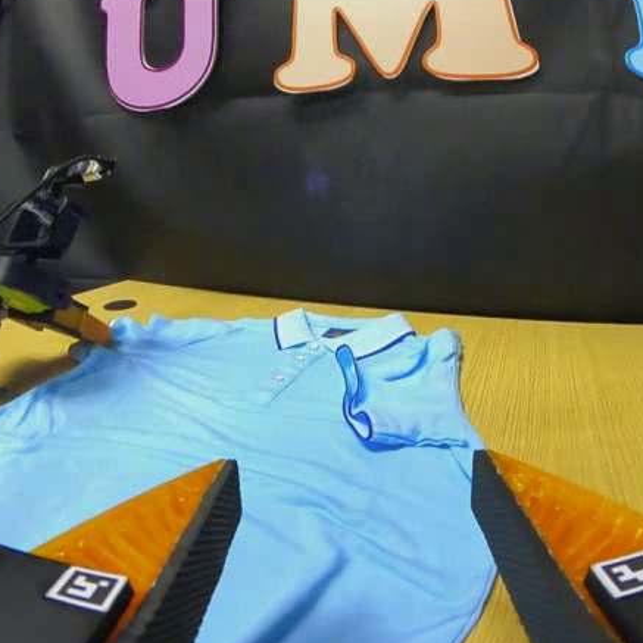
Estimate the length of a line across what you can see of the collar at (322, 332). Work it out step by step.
Real size ≈ 14.9 cm
Edge pixels: (273, 329), (404, 337)
Size in the image = √((404 - 273)² + (337 - 329)²) = 131 px
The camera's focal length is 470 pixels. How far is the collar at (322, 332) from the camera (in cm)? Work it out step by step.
Distance = focal length · real size / size in the image = 470 · 14.9 / 131 = 53.5 cm
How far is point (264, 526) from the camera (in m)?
0.228
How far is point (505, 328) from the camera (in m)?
0.565
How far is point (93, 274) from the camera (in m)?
0.800
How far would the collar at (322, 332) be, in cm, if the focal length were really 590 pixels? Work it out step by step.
Distance = focal length · real size / size in the image = 590 · 14.9 / 131 = 67.1 cm
